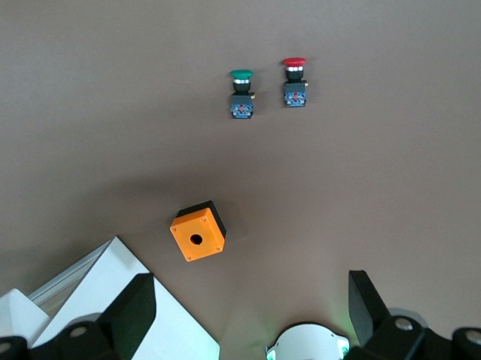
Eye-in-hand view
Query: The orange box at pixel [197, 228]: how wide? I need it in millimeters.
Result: Around 89 millimeters.
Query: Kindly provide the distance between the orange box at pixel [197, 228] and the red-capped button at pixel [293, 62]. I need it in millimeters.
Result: Around 330 millimeters.
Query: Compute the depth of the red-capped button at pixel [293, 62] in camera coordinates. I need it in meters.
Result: Around 0.53 meters.
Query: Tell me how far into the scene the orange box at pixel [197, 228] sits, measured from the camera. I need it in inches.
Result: Around 23 inches.
